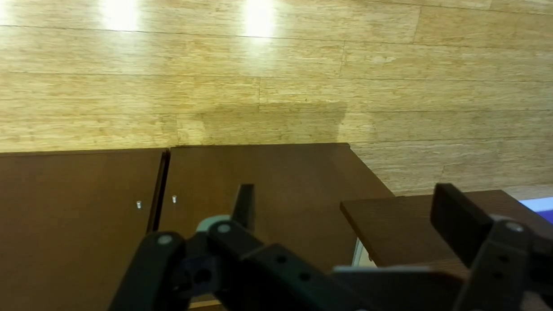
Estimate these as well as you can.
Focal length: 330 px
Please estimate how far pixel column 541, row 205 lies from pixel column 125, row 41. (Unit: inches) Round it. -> 84 inches.
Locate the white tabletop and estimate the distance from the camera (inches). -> No white tabletop in view.
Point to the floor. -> column 307, row 92
